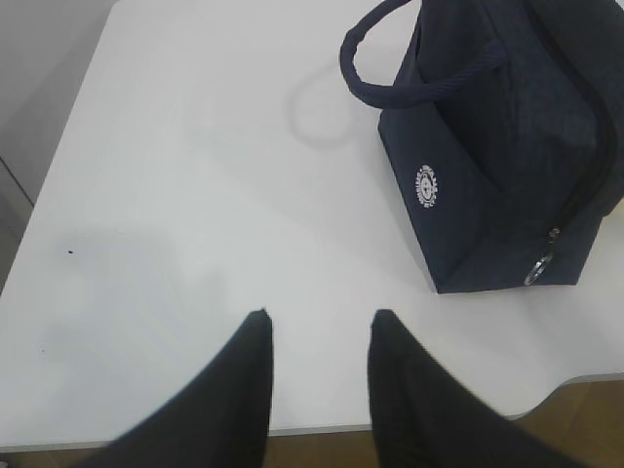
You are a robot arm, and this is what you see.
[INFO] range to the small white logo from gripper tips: 272 millimetres
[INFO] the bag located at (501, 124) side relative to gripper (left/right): Right
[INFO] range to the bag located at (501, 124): 273 millimetres
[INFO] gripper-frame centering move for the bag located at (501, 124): 103 millimetres right; 27 millimetres up
